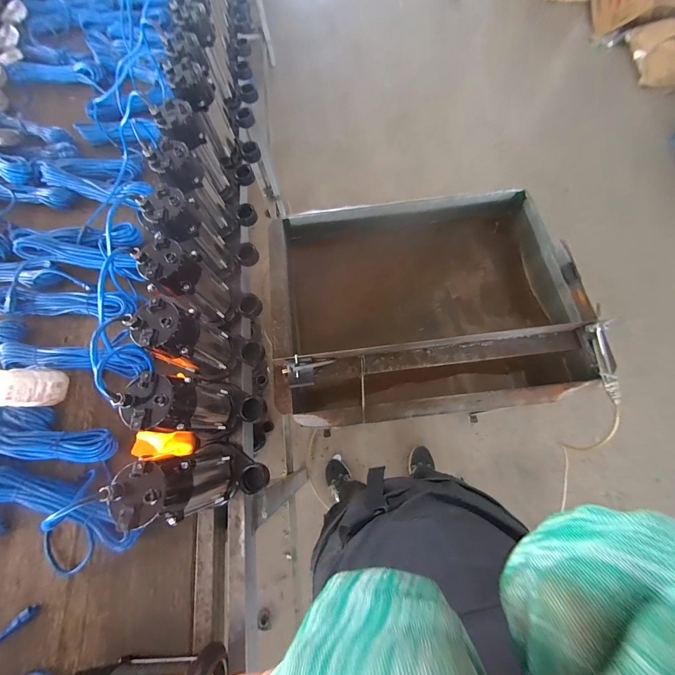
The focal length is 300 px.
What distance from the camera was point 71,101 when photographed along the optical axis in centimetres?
102.7

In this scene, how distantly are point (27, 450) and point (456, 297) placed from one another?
1.134 meters

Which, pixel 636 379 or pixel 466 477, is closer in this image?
pixel 466 477

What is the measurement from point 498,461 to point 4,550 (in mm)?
1519

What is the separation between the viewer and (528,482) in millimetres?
1211

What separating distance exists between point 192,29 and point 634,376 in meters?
2.195

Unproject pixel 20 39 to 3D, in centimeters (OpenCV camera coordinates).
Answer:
(-112.2, -105.3, 104.7)

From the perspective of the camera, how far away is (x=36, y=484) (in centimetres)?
59.7

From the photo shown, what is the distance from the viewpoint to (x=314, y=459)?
1333mm

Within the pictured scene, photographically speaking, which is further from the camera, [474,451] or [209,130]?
[474,451]

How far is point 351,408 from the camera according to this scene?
2.140 ft

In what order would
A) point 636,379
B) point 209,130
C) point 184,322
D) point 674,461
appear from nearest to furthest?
point 184,322 < point 209,130 < point 674,461 < point 636,379

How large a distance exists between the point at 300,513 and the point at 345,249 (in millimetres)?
1019

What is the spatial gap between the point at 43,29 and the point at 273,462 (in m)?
1.870

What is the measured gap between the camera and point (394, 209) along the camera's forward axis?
0.856 m

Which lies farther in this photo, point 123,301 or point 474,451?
point 474,451

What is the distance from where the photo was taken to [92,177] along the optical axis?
855mm

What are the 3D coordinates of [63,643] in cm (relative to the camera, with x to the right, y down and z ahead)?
(-49.2, 54.9, 53.2)

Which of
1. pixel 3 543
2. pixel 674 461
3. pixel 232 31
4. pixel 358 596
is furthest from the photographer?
pixel 674 461

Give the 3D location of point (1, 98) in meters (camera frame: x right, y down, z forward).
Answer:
(-1.099, -0.781, 0.968)

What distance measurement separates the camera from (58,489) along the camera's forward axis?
590 mm

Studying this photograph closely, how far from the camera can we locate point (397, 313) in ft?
3.092

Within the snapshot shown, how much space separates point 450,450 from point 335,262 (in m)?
1.023
